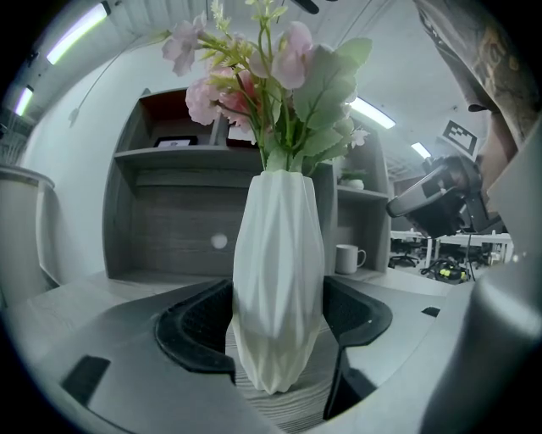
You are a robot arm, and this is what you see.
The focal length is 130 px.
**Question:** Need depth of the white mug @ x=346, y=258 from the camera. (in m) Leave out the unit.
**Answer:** 0.385

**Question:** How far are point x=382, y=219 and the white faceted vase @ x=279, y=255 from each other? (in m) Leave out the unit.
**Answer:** 0.509

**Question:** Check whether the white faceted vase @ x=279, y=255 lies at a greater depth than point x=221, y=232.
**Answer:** No.

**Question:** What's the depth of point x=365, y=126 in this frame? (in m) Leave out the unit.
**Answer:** 0.381

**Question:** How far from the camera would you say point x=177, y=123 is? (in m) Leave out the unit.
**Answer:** 0.339

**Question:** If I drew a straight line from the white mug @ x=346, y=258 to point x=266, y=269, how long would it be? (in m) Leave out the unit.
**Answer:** 0.424

